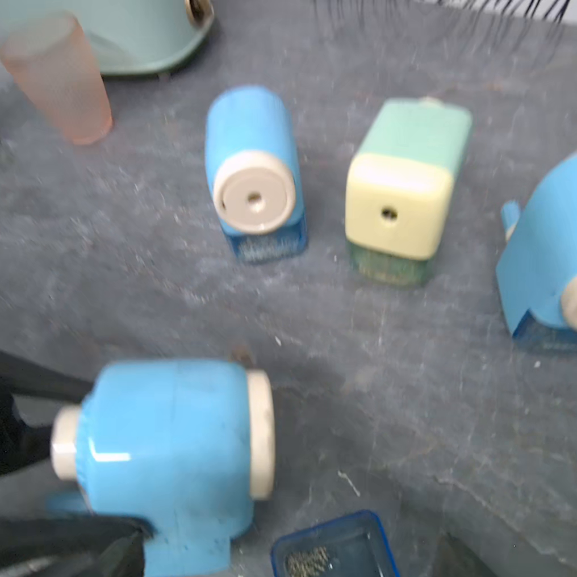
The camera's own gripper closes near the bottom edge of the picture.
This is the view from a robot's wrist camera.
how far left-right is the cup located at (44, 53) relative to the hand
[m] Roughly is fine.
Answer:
Left: 0.20 m
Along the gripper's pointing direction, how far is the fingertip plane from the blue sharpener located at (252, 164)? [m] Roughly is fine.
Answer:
0.16 m
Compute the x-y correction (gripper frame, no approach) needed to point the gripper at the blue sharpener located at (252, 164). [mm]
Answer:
Left: 22 mm, up: 75 mm
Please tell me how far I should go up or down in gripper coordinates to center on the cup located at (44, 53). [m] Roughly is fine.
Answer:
Up: 0.14 m
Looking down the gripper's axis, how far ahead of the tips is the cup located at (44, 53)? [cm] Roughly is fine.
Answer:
31 cm
